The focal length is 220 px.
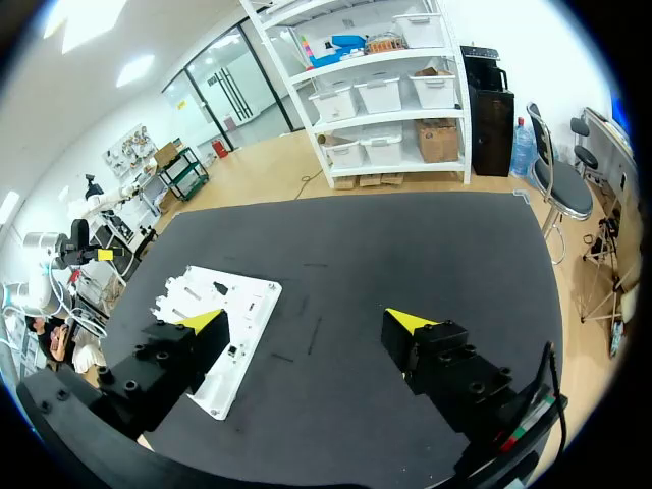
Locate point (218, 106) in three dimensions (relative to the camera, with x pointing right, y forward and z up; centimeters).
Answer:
(-166.3, 297.1, 229.8)

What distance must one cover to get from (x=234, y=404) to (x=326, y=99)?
149.7 cm

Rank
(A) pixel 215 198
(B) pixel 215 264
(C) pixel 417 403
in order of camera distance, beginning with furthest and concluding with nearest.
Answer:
1. (A) pixel 215 198
2. (B) pixel 215 264
3. (C) pixel 417 403

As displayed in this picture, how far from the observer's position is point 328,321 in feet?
0.939

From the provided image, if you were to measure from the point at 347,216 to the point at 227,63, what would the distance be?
359.5cm

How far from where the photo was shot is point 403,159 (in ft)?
4.535

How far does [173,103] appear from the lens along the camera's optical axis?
2.958m

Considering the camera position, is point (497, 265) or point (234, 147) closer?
point (497, 265)

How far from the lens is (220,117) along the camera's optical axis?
123.48 inches

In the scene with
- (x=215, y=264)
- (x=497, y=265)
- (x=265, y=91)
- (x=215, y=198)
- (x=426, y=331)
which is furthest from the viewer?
(x=265, y=91)

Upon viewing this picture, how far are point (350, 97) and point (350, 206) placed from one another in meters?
1.081

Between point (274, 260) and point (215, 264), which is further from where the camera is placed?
point (215, 264)

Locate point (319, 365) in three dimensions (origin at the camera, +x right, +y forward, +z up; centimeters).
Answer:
(0.7, 24.6, -16.5)

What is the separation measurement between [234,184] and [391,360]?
2.604 m

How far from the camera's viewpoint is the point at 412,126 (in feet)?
4.464

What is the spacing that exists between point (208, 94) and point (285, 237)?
3.882 meters

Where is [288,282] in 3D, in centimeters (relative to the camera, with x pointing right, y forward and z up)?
(-4.3, 35.9, -7.5)

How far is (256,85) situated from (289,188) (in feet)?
6.979

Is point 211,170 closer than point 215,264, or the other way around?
point 215,264

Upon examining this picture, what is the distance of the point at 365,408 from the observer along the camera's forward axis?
0.186m

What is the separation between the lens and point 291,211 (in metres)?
0.497

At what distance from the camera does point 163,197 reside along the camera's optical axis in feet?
9.689

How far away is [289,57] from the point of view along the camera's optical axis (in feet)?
4.775
